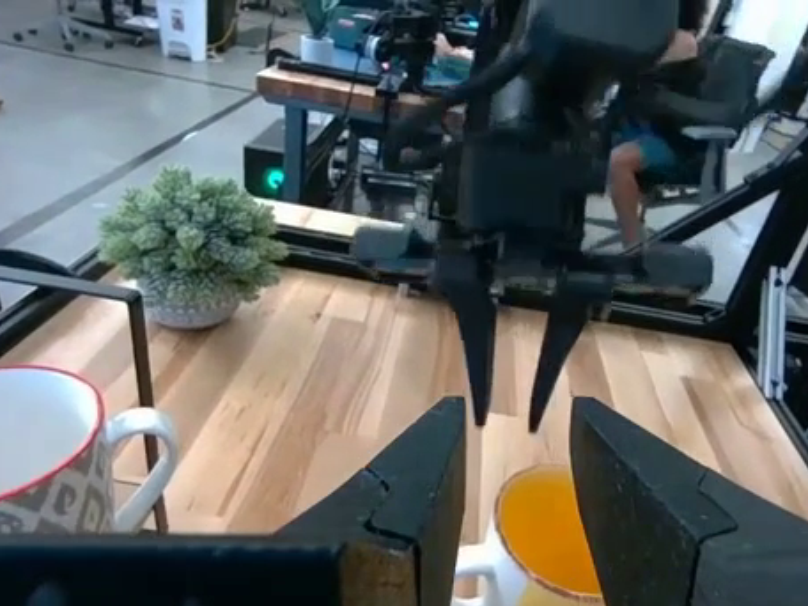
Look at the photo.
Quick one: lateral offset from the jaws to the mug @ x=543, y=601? 2.3cm right
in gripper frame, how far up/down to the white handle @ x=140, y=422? 7.6cm down
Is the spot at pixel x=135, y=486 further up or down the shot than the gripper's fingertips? down
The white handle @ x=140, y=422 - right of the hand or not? no
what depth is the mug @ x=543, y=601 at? 27.6cm
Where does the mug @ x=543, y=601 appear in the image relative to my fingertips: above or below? below
